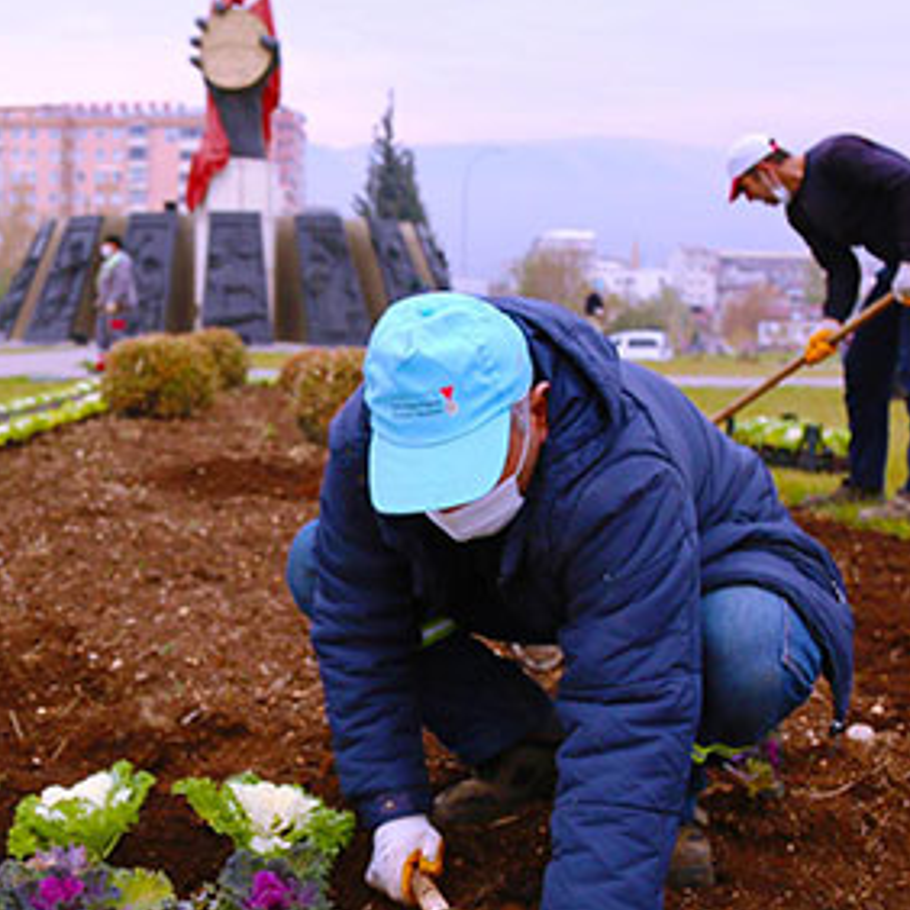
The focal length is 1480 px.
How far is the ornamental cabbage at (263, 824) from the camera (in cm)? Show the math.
Opposite edges: (172, 791), (353, 834)
True span ≈ 32.5 cm
Span in the image = sqrt((353 - 172)^2 + (834 - 791)^2) = 186 px
Depth = focal length * true span / span in the image = 1480 * 32.5 / 186 = 258.6 cm
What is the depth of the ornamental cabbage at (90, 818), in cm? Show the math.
Opposite edges: (6, 838), (153, 786)
True span ≈ 27.6 cm
Span in the image = sqrt((153 - 6)^2 + (838 - 786)^2) = 156 px
Depth = focal length * true span / span in the image = 1480 * 27.6 / 156 = 261.8 cm
